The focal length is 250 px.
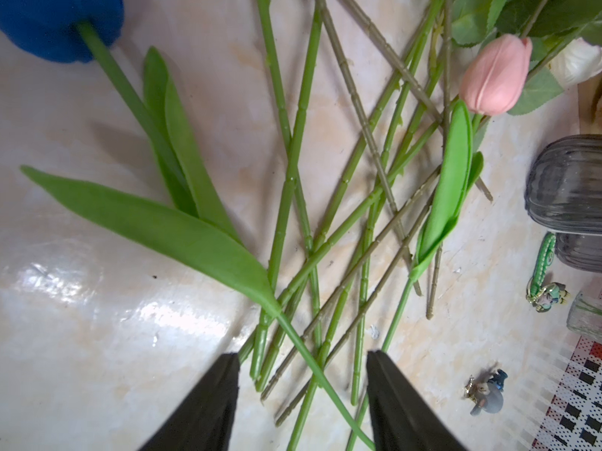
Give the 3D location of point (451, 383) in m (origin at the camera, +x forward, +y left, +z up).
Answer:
(0.311, -0.184, -0.181)

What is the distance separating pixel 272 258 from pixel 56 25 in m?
0.112

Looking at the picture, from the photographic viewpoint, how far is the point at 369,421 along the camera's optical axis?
241 mm

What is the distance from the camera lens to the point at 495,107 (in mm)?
158

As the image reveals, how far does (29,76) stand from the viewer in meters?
0.091

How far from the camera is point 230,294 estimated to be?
147 mm

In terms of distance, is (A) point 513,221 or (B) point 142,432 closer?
(B) point 142,432

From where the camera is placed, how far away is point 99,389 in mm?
124

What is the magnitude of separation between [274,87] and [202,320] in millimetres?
124

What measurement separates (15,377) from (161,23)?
0.498ft

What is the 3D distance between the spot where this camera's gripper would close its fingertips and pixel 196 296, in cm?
7.2

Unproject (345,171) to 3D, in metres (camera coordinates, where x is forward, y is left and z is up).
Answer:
(0.165, -0.029, 0.033)

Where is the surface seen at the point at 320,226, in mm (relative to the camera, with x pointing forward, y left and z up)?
(167, -13, 0)

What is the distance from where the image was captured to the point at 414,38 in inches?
6.72

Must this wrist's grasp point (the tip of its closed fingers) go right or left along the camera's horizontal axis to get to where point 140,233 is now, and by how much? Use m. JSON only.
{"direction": "left", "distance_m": 0.055}

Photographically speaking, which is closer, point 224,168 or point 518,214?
point 224,168

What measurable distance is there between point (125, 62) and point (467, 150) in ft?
0.620

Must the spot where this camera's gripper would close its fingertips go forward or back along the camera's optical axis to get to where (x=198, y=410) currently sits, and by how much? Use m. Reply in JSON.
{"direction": "back", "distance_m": 0.029}

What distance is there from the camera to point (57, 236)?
0.104 metres

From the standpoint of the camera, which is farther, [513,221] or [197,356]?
[513,221]

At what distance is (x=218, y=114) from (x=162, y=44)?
0.033 metres

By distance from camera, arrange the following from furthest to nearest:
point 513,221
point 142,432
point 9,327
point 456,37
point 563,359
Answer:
1. point 563,359
2. point 513,221
3. point 456,37
4. point 142,432
5. point 9,327

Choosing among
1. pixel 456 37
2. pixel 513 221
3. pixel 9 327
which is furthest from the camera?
pixel 513 221

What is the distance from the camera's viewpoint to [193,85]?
116mm

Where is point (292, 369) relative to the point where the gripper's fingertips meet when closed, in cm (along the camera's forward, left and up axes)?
(8.6, 0.7, -4.7)

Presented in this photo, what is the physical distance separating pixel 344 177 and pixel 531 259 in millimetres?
358

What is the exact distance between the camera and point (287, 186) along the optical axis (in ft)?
0.452
